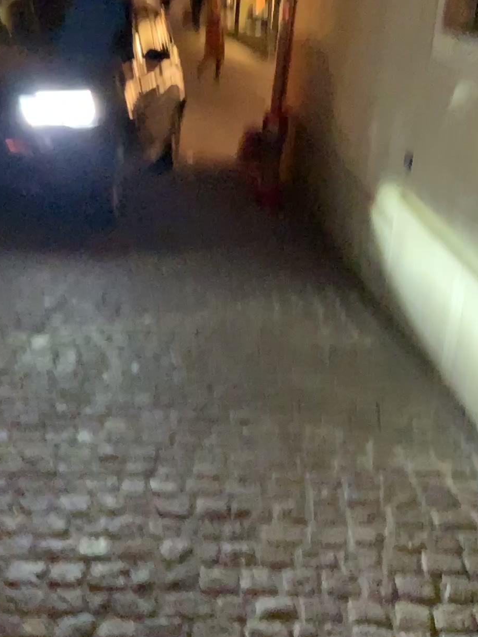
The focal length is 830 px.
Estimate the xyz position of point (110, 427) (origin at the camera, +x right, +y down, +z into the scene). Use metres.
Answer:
(-0.46, 0.38, 2.92)

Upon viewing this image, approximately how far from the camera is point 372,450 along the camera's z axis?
278 cm

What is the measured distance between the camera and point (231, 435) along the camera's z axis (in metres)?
2.88

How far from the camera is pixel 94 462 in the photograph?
8.77ft

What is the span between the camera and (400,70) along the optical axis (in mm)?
4327

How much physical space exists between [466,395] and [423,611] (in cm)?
125

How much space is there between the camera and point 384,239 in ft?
14.2

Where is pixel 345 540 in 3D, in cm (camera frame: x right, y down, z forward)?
(29, 60, 227)

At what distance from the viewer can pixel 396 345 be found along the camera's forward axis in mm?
3812

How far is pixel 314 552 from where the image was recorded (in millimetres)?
2214

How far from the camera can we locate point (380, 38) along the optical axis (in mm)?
4710

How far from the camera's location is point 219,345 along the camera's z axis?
3738 mm

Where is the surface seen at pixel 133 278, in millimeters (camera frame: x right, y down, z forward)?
(-609, -233, 4755)

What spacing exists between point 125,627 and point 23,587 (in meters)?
0.30
